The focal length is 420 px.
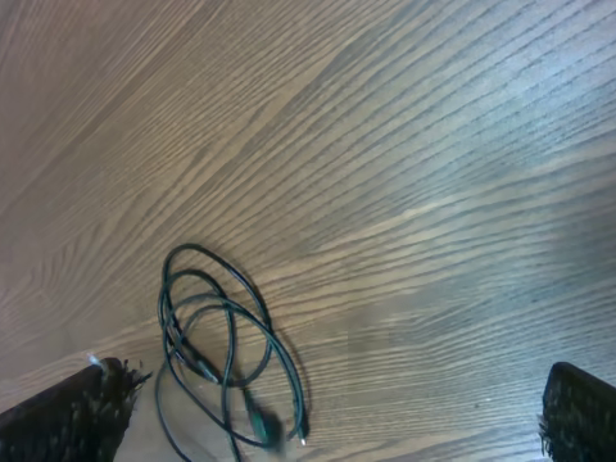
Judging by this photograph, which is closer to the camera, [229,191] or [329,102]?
[329,102]

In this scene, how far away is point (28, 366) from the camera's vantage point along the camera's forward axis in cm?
64.0

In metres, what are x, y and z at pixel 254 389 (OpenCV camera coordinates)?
(-0.049, 0.149, 0.396)

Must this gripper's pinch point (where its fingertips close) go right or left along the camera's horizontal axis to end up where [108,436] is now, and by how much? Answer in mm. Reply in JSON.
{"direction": "left", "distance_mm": 49}

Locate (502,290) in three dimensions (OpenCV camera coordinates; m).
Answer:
(0.124, 0.038, 0.256)

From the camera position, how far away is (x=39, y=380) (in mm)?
632

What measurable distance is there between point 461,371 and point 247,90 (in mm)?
264

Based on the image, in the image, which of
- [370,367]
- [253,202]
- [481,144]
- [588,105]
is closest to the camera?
[588,105]

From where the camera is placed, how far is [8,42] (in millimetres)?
498

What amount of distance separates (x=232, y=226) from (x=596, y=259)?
27.2 centimetres

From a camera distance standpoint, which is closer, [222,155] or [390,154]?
[390,154]

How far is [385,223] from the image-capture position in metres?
0.29

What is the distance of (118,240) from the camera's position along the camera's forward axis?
1.515 feet

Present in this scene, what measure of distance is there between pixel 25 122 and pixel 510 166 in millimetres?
535

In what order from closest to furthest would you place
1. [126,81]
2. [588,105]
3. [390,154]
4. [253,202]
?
[588,105], [390,154], [253,202], [126,81]

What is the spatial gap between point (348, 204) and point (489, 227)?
3.93 inches

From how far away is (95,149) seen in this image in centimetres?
45.2

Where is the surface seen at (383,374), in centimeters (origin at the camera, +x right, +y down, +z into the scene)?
(5.8, 11.0, 31.6)

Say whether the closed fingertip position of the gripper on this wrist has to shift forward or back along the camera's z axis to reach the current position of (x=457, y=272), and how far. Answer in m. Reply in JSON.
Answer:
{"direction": "forward", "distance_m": 0.175}

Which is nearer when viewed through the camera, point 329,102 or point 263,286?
point 329,102

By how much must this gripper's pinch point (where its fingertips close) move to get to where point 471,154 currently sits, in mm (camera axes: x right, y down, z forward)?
(93, -82, 155)

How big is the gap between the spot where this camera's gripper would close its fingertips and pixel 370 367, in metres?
0.24

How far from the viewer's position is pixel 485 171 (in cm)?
24.7

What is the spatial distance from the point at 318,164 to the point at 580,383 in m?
0.25

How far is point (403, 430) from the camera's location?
0.32m

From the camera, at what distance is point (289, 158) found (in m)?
0.32

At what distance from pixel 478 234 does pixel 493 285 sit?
0.114 feet
